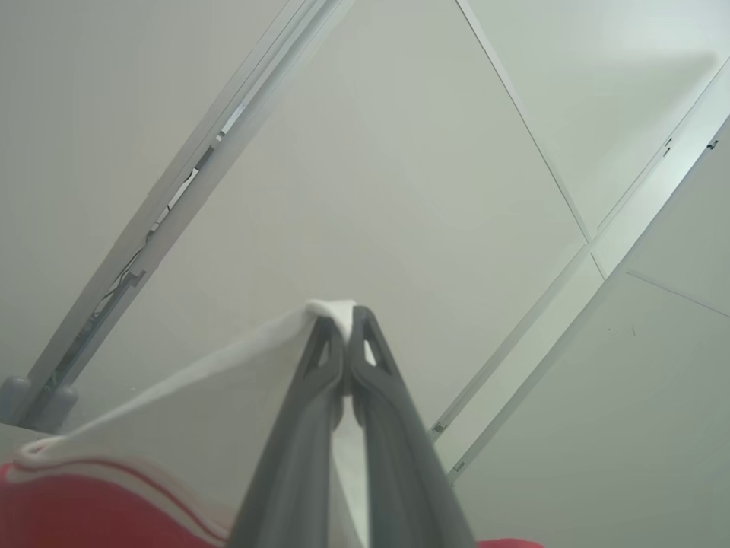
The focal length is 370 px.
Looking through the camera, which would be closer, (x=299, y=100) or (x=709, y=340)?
(x=299, y=100)

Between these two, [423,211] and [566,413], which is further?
[566,413]

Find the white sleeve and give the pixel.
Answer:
(232, 403)

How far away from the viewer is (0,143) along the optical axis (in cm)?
45.6

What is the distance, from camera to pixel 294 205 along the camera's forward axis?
696mm

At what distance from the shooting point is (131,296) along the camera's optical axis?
62.5 cm

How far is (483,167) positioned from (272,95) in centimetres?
50.6

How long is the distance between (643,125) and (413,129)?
31.88 inches

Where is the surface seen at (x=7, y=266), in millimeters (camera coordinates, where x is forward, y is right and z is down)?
(516, -519, -11)

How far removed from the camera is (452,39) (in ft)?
2.301

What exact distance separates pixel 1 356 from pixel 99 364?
0.140 metres

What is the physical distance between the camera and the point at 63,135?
48.6 centimetres

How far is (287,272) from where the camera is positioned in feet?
2.457

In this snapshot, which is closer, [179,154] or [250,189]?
[179,154]

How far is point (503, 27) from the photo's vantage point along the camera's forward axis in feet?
2.415

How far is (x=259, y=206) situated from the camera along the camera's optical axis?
66.5 cm

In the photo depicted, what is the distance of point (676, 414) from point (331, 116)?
1.059 m

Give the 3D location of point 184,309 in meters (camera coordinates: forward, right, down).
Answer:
(0.678, -0.329, 0.065)
